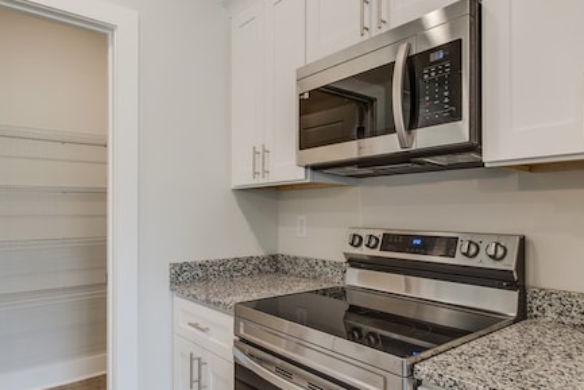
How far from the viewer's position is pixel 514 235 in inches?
53.2

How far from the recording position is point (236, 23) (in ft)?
7.46

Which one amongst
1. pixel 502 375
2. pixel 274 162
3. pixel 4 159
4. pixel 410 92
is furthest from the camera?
pixel 4 159

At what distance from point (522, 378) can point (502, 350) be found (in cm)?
18

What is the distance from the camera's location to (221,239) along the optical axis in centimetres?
228

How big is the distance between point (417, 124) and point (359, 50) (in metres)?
0.39

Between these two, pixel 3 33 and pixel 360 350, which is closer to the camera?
pixel 360 350

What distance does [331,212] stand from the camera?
2.13 m

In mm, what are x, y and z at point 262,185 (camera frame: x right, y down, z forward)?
(-138, -45, 2078)

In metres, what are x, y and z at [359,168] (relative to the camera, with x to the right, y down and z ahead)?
(0.28, -0.11, 1.70)

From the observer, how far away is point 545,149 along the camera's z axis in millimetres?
1040

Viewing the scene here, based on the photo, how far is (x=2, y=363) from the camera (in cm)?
295

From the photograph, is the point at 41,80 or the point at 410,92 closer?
the point at 410,92

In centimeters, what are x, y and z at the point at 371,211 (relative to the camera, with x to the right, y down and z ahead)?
(37, 7, 192)

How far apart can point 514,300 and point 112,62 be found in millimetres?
1901

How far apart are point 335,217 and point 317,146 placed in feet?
1.80

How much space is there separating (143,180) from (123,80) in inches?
18.0

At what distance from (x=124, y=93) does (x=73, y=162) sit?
1.56m

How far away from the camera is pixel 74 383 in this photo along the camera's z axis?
315 cm

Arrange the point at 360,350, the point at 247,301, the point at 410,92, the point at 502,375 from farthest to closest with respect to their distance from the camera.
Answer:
1. the point at 247,301
2. the point at 410,92
3. the point at 360,350
4. the point at 502,375

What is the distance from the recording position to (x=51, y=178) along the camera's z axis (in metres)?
3.17

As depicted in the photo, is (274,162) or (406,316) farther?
(274,162)

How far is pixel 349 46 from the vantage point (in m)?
1.56
